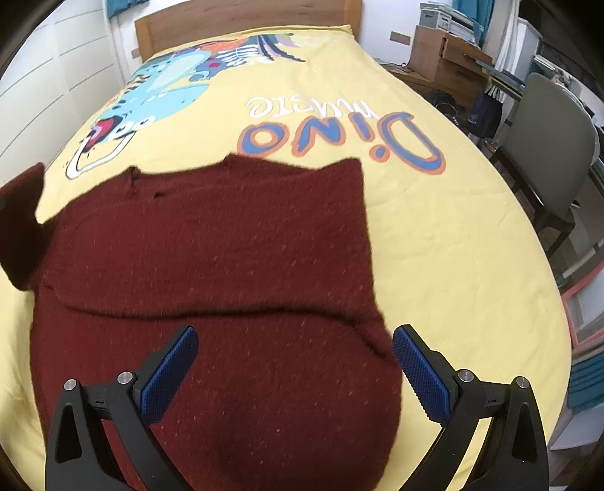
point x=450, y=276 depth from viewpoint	219 mm
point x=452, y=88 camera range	1057 mm
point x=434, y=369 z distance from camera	70 mm
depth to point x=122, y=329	183 mm
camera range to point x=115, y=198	260 mm
